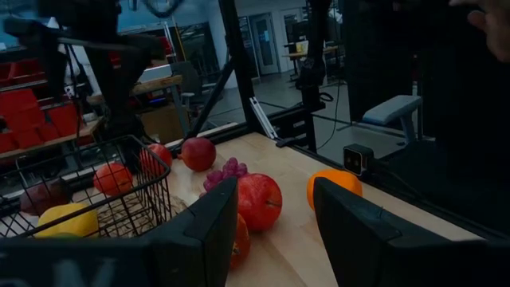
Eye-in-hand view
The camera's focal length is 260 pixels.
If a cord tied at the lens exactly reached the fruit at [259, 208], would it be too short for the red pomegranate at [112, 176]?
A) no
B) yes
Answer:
B)
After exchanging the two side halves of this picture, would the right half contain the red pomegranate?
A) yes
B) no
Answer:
A)
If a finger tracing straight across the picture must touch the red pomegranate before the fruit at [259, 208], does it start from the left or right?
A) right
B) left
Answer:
B)
